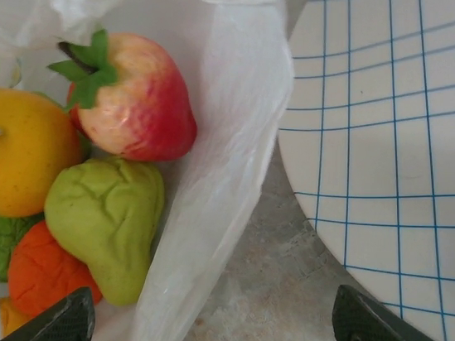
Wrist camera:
After a horizontal flip of this photo, the yellow-green pear would be on which side of the gripper: left or right?

Right

Which would survive longer if the image were gradually cropped from the right: the yellow-green pear or the orange-yellow fruit seen at (2, 148)?

The orange-yellow fruit

If the image is revealed gradually from the bottom up, which of the orange-yellow fruit seen at (2, 148) or the yellow-green pear appears first?

The yellow-green pear

In a left-to-right scan of the image, is the plate seen at (387, 136) met after or before the midpoint?

After

With columns numbered from the right edge, is the column shift that would bring the plate seen at (387, 136) to the centre positive or negative?

Positive

If the wrist camera were aimed at the orange-yellow fruit seen at (2, 148), which way should it pan to aim at the red strawberry seen at (137, 98), right or left?

Right

